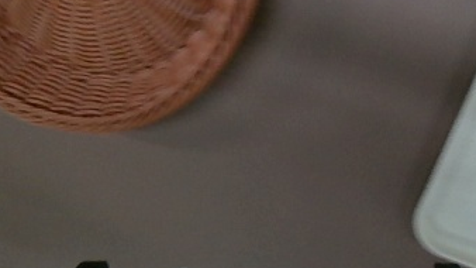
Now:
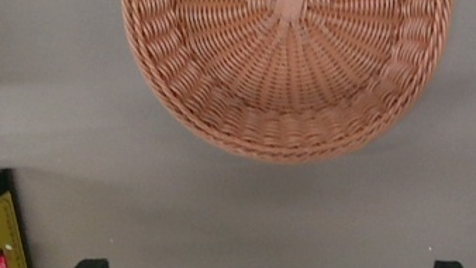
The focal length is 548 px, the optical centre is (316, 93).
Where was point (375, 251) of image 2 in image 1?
[124, 247]
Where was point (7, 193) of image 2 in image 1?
out of view
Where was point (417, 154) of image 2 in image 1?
[195, 164]
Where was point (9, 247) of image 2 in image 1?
out of view
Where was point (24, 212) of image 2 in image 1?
out of view
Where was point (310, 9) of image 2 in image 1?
out of view
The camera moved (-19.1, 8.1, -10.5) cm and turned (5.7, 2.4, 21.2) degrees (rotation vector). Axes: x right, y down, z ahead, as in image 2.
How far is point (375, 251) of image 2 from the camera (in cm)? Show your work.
Same point in image 1: (124, 247)
Lens distortion: small
With the camera's turn undone = (124, 247) rotated by (-5.7, -2.4, -21.2) degrees = (173, 377)
Parallax in x = 173 − 375 = -202 px
Pixels from centre = 173 − 316 = -143 px
Depth = (focal length × move right − pixels from centre × move ahead) ÷ parallax = (548 × (-19.1) − (-143) × (-10.5)) ÷ (-202) = (-10466.8 − 1501.5) ÷ (-202) = -11968.3 ÷ (-202) = 59.2 cm
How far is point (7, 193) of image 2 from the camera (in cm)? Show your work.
Same point in image 1: out of view, so can't triangulate
Depth ≈ 56.6 cm
